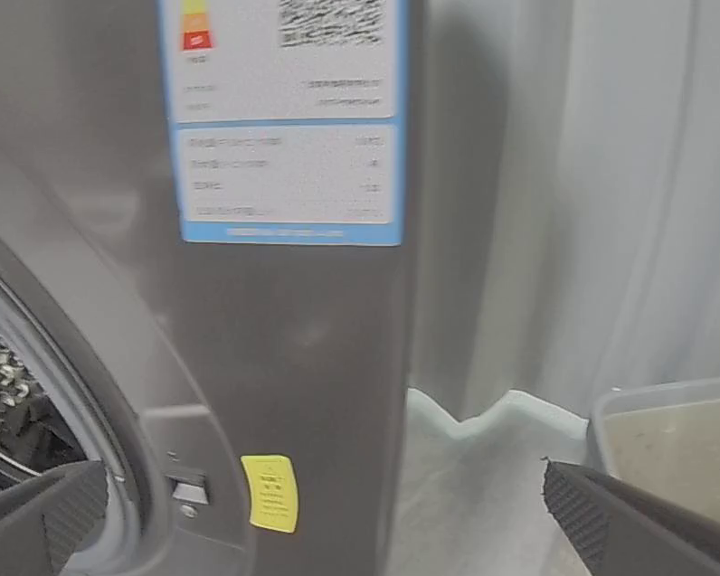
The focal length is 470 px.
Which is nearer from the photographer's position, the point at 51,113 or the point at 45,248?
the point at 51,113

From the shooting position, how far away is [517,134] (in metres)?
0.634

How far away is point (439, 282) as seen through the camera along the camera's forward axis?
79.9cm

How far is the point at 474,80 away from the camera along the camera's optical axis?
0.625 metres

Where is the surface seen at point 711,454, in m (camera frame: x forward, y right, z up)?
(0.487, 0.422, -0.208)

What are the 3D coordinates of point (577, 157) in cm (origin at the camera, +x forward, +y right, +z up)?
(70.5, 35.3, 20.2)

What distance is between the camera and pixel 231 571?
25.2 centimetres

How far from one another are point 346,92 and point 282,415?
120 millimetres

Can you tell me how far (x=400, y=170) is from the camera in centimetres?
12.8

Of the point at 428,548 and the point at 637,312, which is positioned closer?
the point at 428,548

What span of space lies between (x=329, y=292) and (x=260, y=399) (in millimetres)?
56

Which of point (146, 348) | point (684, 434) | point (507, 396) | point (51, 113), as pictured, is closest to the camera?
point (51, 113)

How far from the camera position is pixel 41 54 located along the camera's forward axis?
0.116 metres

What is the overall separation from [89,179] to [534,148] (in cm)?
66.1

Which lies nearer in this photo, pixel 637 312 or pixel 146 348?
pixel 146 348

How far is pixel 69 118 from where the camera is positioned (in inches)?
4.97

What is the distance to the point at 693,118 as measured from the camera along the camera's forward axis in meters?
0.644

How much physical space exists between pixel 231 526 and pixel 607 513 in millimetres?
201

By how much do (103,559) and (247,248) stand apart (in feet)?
0.909

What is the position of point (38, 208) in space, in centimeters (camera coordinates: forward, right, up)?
(14.8, -11.8, 2.7)

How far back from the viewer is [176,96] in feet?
0.396

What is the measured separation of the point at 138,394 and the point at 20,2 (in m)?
0.162

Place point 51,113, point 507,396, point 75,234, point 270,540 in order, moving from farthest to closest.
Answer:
point 507,396 → point 270,540 → point 75,234 → point 51,113
